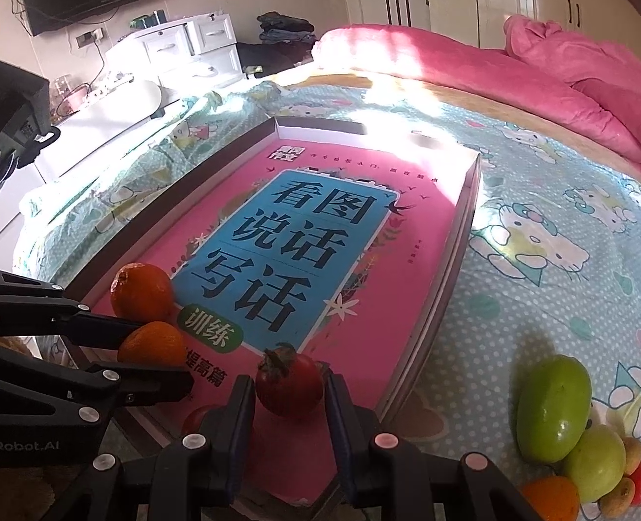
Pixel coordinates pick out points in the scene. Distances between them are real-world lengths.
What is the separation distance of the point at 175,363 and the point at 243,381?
1.87 inches

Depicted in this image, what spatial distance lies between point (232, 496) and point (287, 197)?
0.711 feet

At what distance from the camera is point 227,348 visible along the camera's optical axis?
151 millimetres

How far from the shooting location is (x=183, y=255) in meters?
0.21

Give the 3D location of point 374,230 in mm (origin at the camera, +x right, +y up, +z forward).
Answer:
(37, 21, 206)

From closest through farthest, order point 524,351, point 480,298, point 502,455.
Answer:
point 502,455
point 524,351
point 480,298

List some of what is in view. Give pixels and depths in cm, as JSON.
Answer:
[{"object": "tomato", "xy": [289, 388], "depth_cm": 11.2}]

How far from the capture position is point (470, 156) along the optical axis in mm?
230

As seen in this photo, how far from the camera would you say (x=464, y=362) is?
5.50 inches

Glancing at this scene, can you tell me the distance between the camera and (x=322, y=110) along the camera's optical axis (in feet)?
1.34

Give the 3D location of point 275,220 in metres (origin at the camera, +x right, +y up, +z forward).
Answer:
(-0.033, 0.030, 0.222)

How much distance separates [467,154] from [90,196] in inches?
17.32

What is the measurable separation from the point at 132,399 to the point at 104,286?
0.456 feet

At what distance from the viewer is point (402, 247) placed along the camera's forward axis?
0.628 feet

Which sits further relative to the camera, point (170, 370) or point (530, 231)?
point (530, 231)

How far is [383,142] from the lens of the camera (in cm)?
27.1

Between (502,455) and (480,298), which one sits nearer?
(502,455)

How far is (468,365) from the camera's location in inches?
5.45
